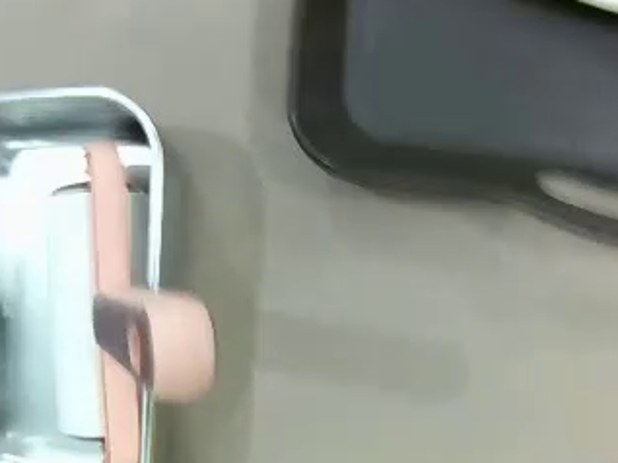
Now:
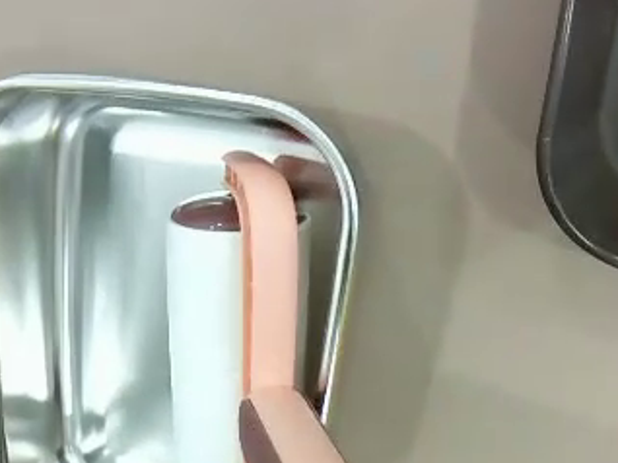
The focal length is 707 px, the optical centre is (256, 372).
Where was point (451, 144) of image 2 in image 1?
[246, 139]
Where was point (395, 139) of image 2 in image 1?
[206, 142]
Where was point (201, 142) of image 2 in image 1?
[68, 157]
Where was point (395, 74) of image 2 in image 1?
[203, 98]
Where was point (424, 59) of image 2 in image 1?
[222, 84]
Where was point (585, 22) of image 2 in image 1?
[320, 30]
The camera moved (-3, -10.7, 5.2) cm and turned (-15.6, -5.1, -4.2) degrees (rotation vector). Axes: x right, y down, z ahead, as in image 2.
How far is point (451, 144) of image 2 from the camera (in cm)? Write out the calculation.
Match in image 1: (246, 139)
Lens distortion: too large to triangulate
Depth: about 20.6 cm
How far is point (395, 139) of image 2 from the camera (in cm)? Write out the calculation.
Match in image 1: (206, 142)
Lens distortion: too large to triangulate
Depth: about 21.1 cm
